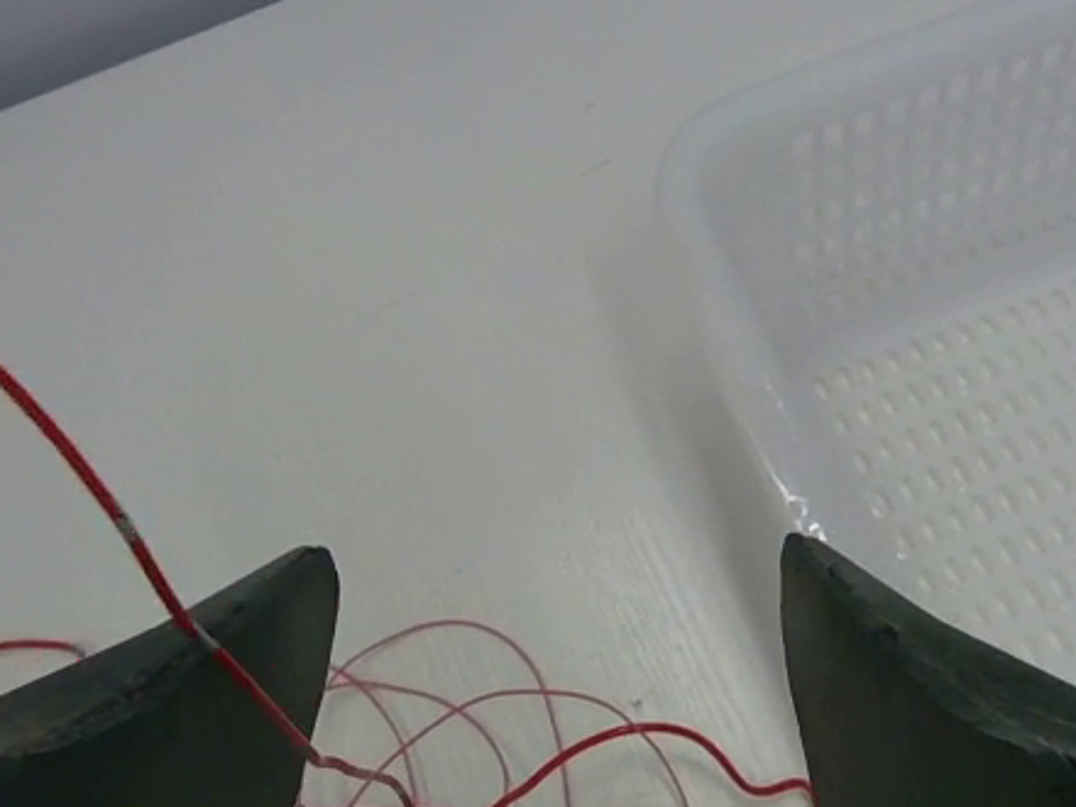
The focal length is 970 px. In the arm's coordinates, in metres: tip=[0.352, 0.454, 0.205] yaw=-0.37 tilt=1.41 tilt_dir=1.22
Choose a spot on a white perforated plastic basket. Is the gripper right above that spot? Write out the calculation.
White perforated plastic basket: pixel (1033, 250)
Where the gripper would land: (629, 789)
Error right in the image ≈ 0.155 m
Error up in the image ≈ 0.177 m
Image right, in the arm's axes = (cos(yaw), sin(yaw)) = (cos(-0.37), sin(-0.37)) = (0.932, -0.362)
Image up, in the arm's axes = (-sin(yaw), cos(yaw)) = (0.362, 0.932)
Move = error right × image right + error up × image up = 0.155 × (0.932, -0.362) + 0.177 × (0.362, 0.932) = (0.209, 0.109) m
New position = tip + move = (0.352, 0.454) + (0.209, 0.109) = (0.561, 0.563) m
Length of the move = √(0.209² + 0.109²) = 0.236 m
Lined up (within 0.02 m)? 0.236 ≥ 0.02, so no
